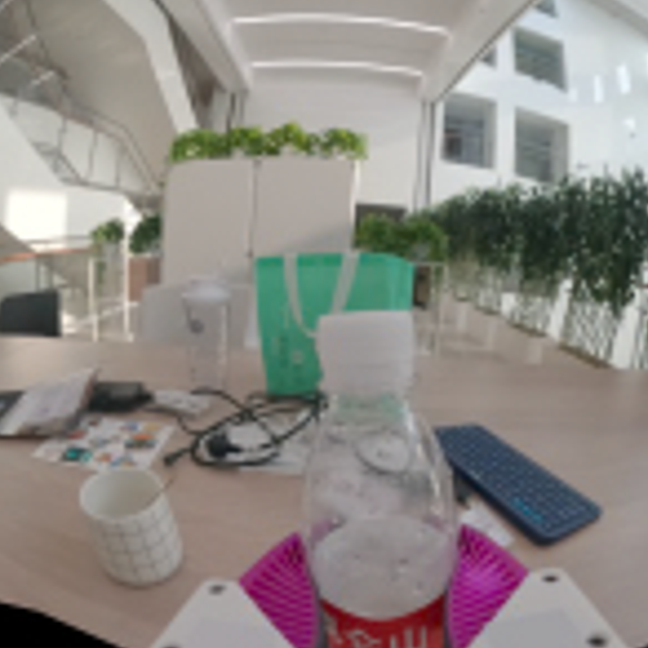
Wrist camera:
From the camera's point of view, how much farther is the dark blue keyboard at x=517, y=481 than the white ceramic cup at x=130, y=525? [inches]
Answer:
6.8
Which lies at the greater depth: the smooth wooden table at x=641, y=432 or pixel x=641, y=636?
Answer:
smooth wooden table at x=641, y=432
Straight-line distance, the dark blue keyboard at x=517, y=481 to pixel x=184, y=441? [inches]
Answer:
17.8
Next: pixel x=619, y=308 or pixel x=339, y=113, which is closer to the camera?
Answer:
pixel x=619, y=308
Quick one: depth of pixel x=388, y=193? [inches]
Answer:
244.2
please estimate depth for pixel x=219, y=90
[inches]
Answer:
241.3
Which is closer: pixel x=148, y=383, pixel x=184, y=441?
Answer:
pixel x=184, y=441
